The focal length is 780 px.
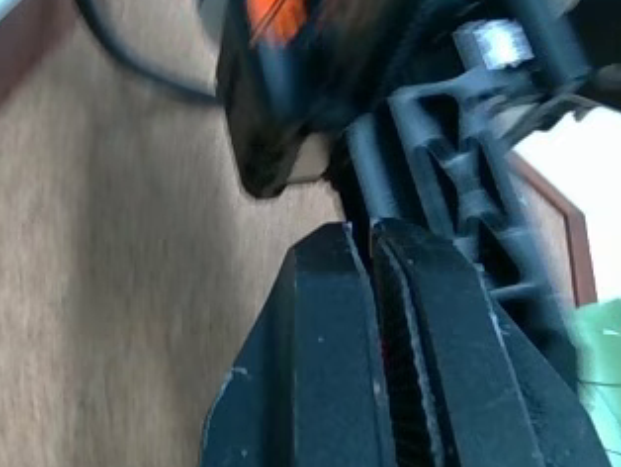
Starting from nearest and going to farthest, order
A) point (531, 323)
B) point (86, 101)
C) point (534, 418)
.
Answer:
point (534, 418) → point (531, 323) → point (86, 101)

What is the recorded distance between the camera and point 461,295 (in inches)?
3.06

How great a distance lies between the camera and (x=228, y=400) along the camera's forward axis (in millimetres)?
71

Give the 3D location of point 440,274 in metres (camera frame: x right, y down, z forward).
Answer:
(0.013, 0.004, 0.081)

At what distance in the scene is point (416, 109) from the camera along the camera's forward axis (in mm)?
122

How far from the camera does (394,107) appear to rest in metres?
0.12

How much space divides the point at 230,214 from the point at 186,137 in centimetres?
2.7

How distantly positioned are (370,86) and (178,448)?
4.07 inches

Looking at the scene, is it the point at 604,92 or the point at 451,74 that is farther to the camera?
the point at 604,92

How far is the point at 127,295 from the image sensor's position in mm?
189

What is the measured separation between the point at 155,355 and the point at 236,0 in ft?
0.30

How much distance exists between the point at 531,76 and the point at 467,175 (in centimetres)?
2.4

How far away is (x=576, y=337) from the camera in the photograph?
0.11 m

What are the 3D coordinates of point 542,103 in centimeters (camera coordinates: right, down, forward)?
(4.0, -2.2, 13.3)

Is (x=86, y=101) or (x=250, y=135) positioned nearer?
(x=250, y=135)

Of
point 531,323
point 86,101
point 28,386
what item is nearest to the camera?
point 531,323

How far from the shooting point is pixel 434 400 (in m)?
0.07

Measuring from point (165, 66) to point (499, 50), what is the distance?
0.467 ft

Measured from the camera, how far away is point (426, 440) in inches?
2.64

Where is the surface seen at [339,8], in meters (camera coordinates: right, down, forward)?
(0.004, -0.031, 0.104)

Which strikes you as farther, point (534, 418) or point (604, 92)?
point (604, 92)

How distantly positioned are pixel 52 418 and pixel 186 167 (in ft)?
0.30

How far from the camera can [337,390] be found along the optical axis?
68mm
